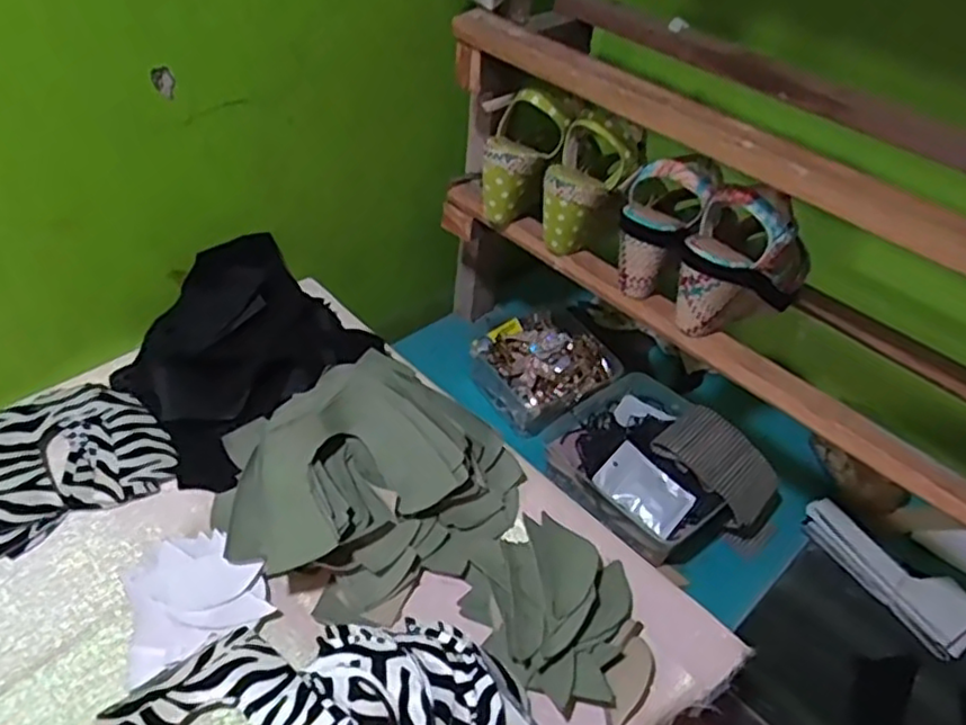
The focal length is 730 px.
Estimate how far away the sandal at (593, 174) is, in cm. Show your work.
Opposite edges: (619, 118), (549, 251)
Physical size ≈ 15.3 cm
Size in the image = √((619 − 549)² + (251 − 118)²) = 150 px
Distance = focal length × physical size / size in the image = 730 × 15.3 / 150 = 74.5 cm
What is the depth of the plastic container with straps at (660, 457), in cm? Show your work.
Opposite edges: (583, 401), (753, 542)
Physical size ≈ 25.2 cm
Size in the image = √((753 − 583)² + (542 − 401)²) = 221 px
Distance = focal length × physical size / size in the image = 730 × 25.2 / 221 = 83.2 cm
